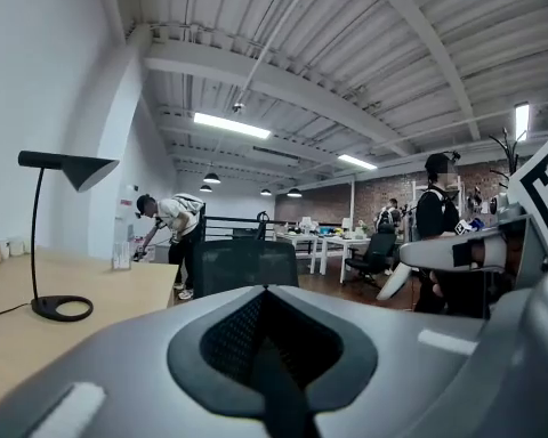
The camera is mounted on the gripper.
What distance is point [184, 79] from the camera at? 182.1 centimetres
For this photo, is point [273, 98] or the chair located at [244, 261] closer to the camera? The chair located at [244, 261]
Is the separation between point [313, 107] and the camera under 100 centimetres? No
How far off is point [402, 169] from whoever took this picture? 396.0 centimetres
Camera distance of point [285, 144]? 407.2 centimetres
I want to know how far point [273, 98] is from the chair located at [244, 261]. 271.3 centimetres
